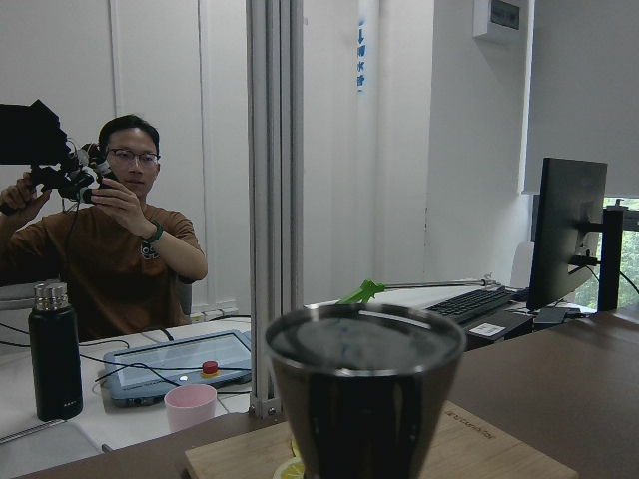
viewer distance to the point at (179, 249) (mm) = 1352
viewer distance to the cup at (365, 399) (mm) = 173
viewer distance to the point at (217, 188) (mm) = 2511
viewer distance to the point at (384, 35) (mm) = 2567
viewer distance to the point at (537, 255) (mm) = 934
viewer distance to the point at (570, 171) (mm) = 1006
